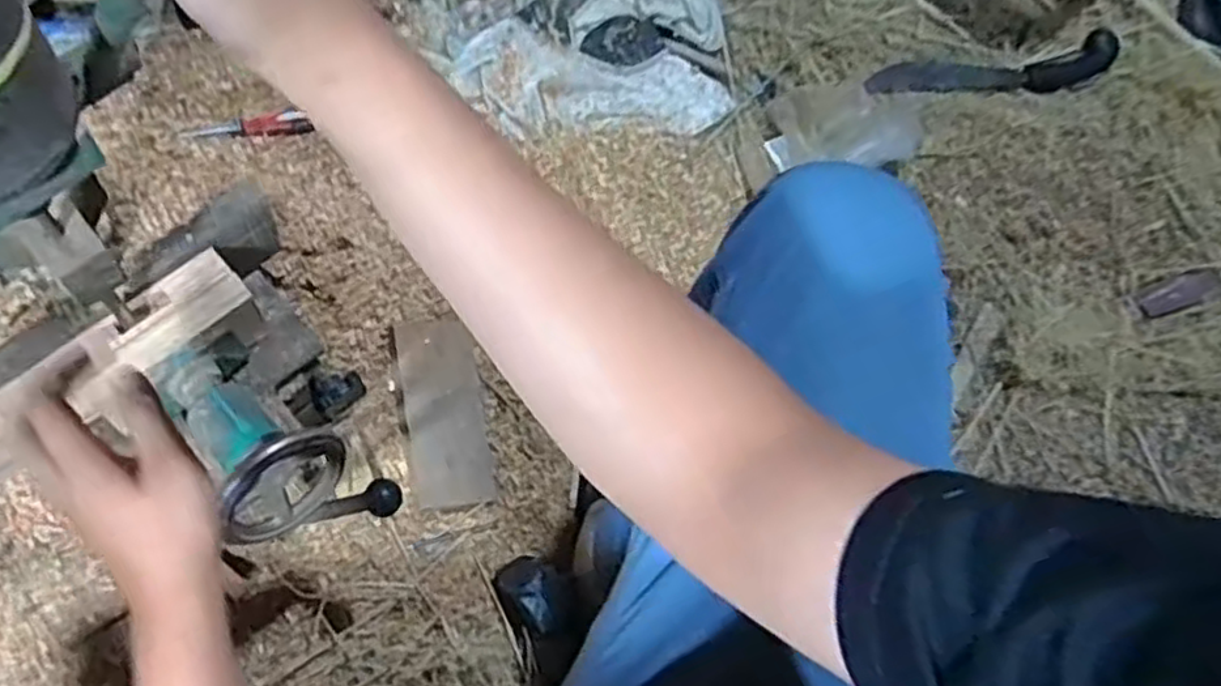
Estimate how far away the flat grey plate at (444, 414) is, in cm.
91.9
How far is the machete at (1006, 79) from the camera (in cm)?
121.0
